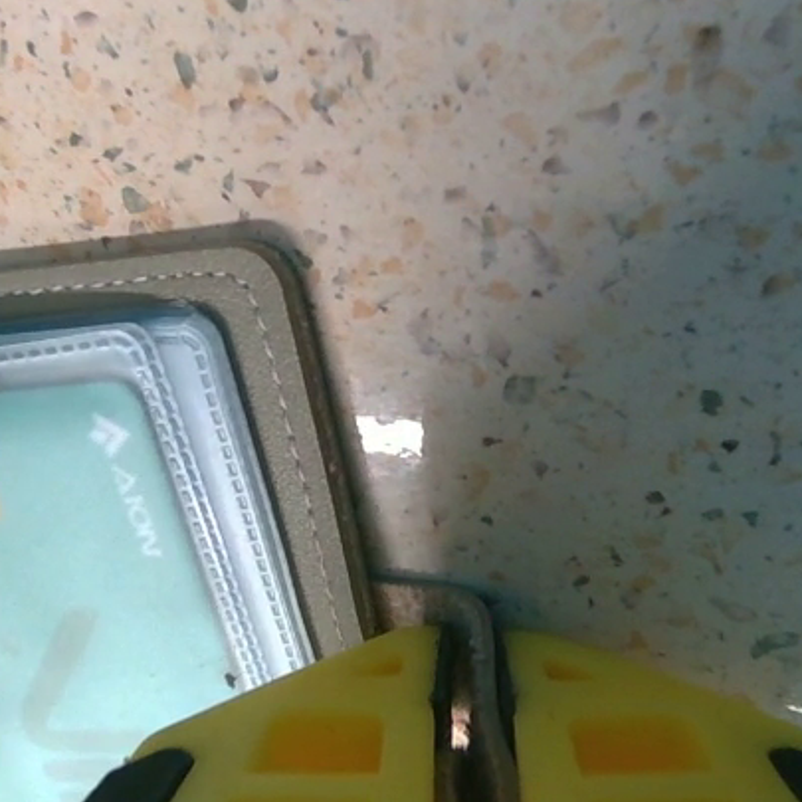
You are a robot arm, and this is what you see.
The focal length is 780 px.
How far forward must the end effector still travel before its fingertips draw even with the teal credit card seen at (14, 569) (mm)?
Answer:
about 9 mm
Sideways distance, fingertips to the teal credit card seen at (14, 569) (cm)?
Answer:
left 6 cm
